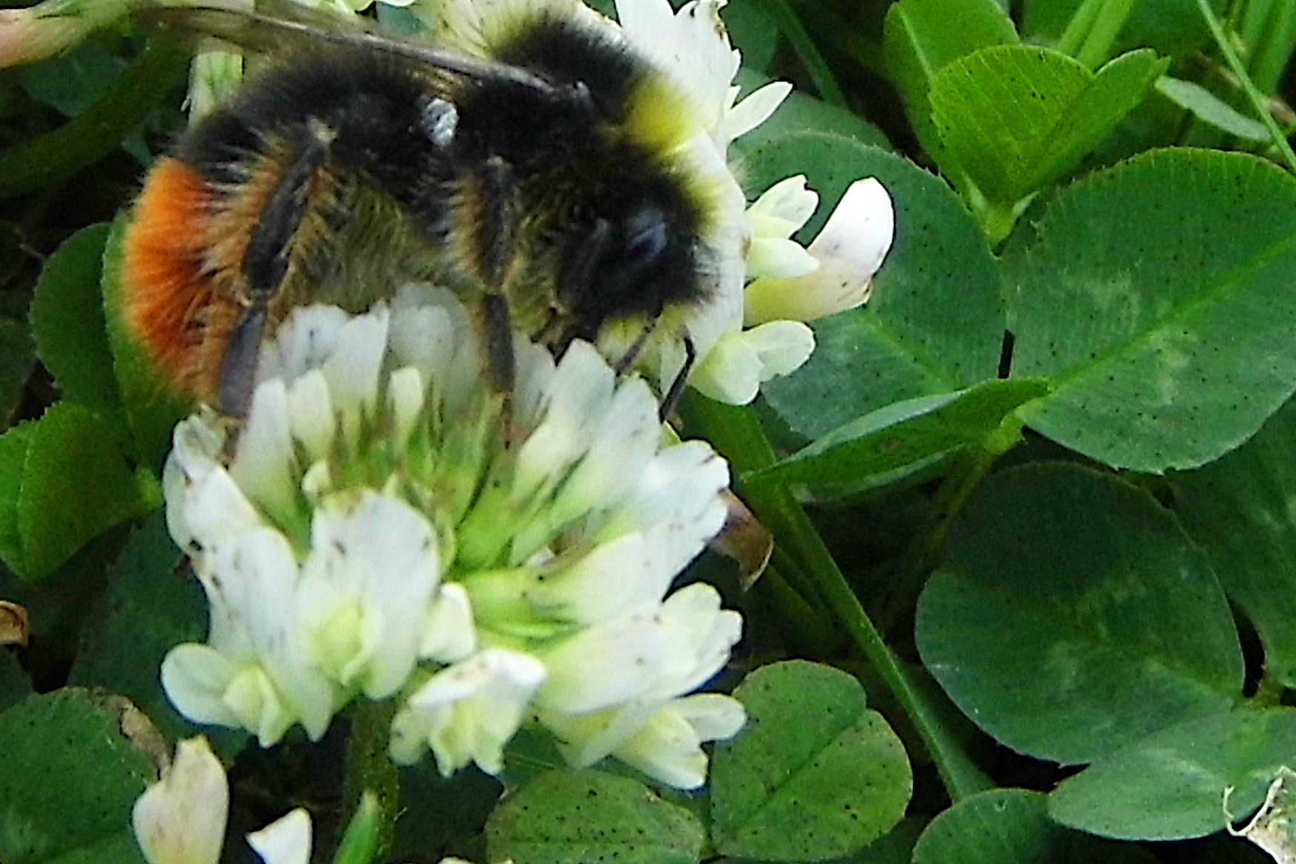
Figure out the length of the bumblebee at (413, 191). ~0.016 meters
